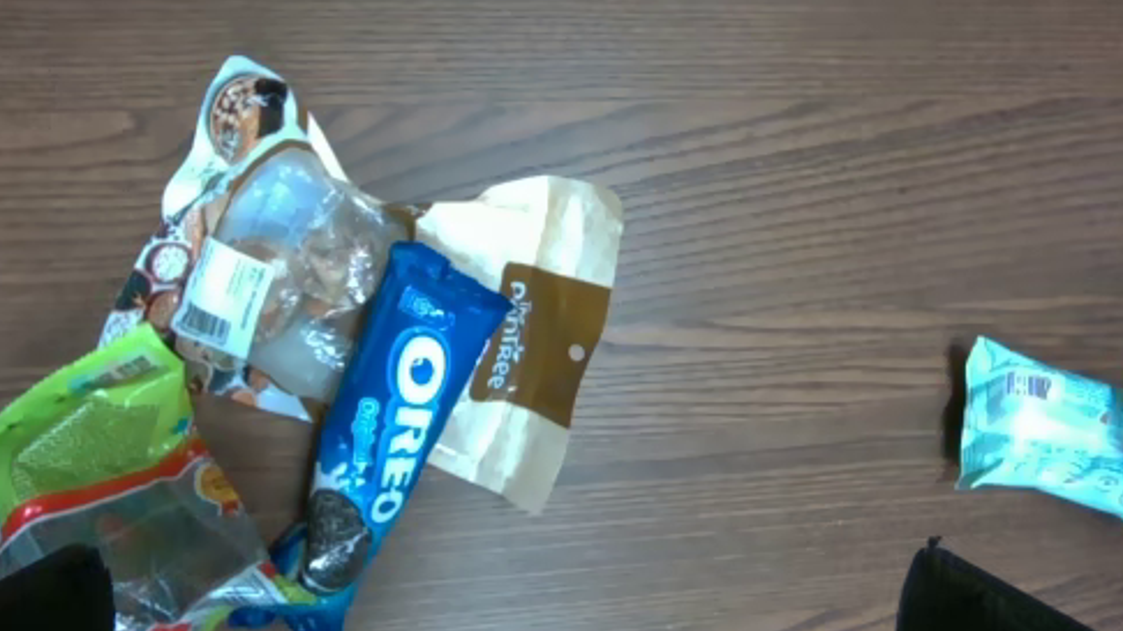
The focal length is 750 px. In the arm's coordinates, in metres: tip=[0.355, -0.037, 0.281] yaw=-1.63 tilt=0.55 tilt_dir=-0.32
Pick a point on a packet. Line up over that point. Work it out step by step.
Packet: pixel (1059, 438)
Spot straight below the gripper: (406, 441)
Offset right in the picture ≈ 0.350 m
Offset up in the picture ≈ 0.000 m
Picture right, in the arm's axes = (cos(yaw), sin(yaw)) = (cos(-1.63), sin(-1.63)) = (-0.059, -0.998)
Picture up, in the arm's axes = (-sin(yaw), cos(yaw)) = (0.998, -0.059)
Move = offset right × picture right + offset up × picture up = 0.350 × (-0.059, -0.998) + 0.000 × (0.998, -0.059) = (-0.021, -0.349) m
Goal = tip + move = (0.355, -0.037) + (-0.021, -0.349) = (0.334, -0.386) m
Distance to move = √((-0.021)² + (-0.349)²) = 0.350 m
Lined up already (within 0.02 m)? 0.350 ≥ 0.02, so no
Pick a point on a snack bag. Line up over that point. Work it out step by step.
Snack bag: pixel (84, 470)
Spot straight below the gripper: (406, 441)
Offset right in the picture ≈ -0.133 m
Offset up in the picture ≈ -0.012 m
Picture right, in the arm's axes = (cos(yaw), sin(yaw)) = (cos(-1.63), sin(-1.63)) = (-0.059, -0.998)
Picture up, in the arm's axes = (-sin(yaw), cos(yaw)) = (0.998, -0.059)
Move = offset right × picture right + offset up × picture up = -0.133 × (-0.059, -0.998) + (-0.012) × (0.998, -0.059) = (-0.004, 0.133) m
Goal = tip + move = (0.355, -0.037) + (-0.004, 0.133) = (0.351, 0.096) m
Distance to move = √((-0.004)² + 0.133²) = 0.133 m
Lined up already (within 0.02 m)? 0.133 ≥ 0.02, so no
